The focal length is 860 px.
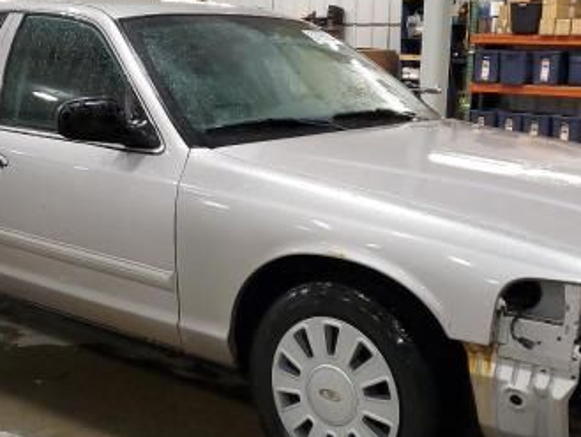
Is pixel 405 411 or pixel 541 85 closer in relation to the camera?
pixel 405 411

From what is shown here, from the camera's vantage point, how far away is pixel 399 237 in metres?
2.20

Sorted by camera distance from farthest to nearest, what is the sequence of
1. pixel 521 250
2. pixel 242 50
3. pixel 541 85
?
pixel 541 85, pixel 242 50, pixel 521 250

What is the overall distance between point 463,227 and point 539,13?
872 centimetres

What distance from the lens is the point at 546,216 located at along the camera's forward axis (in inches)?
86.4

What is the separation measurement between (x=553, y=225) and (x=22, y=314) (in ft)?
9.56

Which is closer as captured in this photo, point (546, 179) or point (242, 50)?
point (546, 179)

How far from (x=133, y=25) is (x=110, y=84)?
23cm

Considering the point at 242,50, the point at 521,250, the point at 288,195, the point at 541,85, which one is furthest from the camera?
the point at 541,85

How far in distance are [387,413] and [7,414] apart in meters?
1.50

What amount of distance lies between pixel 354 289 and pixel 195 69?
3.49 ft

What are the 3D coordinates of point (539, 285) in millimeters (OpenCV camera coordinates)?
(595, 161, 2054)

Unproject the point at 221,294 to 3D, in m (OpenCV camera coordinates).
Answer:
(-0.21, 0.23, 2.59)

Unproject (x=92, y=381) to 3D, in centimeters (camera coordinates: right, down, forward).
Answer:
(-78, 64, 339)

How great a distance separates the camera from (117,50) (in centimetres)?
293

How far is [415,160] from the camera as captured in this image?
8.75 feet

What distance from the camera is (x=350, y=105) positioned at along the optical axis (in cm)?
325

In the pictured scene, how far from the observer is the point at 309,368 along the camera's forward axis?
2432 mm

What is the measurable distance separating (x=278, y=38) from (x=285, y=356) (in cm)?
143

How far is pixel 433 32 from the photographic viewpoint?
6.59 m

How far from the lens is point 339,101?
3235mm

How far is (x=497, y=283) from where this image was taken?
203 centimetres

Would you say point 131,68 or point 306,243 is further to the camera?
point 131,68
